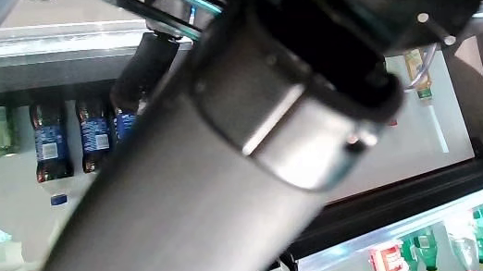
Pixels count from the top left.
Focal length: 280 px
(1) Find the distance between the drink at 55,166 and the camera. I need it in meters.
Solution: 0.580 meters
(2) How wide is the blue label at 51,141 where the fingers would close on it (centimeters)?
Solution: 6.1 centimeters
